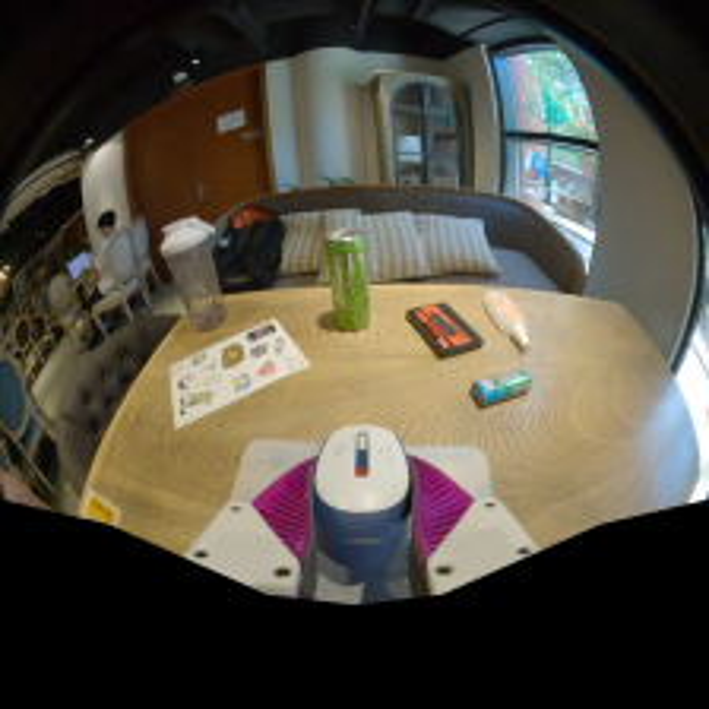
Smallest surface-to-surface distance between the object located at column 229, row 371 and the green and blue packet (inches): 9 inches
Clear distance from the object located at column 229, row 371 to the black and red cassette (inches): 7 inches
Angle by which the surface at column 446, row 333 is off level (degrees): 1°
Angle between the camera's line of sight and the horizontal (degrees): 41°
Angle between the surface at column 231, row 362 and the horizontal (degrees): 0°
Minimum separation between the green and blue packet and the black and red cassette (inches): 3 inches
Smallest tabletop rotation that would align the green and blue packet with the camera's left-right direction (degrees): 10°
